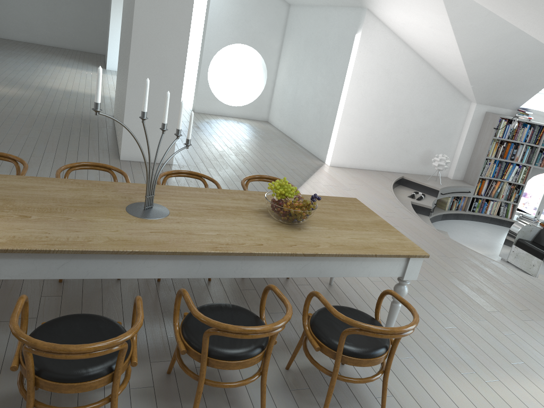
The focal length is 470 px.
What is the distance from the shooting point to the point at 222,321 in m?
2.51

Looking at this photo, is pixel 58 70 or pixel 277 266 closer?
pixel 277 266

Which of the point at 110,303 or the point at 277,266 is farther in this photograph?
the point at 110,303

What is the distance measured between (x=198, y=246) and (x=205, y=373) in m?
0.66

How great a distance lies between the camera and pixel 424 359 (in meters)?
3.37

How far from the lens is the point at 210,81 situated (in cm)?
1431

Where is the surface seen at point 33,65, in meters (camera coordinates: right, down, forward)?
(-6.19, -3.22, 12.22)

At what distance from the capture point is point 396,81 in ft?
26.3

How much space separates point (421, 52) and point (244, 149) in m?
3.37

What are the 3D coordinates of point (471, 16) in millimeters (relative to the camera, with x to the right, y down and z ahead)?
(2472, -2146, 5836)

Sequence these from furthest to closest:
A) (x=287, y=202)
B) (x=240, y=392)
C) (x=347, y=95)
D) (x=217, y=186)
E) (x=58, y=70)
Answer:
(x=58, y=70) → (x=347, y=95) → (x=217, y=186) → (x=287, y=202) → (x=240, y=392)

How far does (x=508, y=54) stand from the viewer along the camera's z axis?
6801 mm

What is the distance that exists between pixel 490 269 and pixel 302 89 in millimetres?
5436

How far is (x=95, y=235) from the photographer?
2.49m

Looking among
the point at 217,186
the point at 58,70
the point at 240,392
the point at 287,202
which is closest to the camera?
the point at 240,392

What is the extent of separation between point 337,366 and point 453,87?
720 cm

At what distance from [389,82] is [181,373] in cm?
647

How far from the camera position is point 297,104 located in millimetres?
9612

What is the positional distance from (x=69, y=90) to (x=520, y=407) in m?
9.82

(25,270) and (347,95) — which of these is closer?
(25,270)

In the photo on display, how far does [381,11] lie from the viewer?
713 centimetres

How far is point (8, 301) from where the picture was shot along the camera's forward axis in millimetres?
3093

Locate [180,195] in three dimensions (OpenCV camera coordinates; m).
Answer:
(-0.63, 0.04, 3.27)
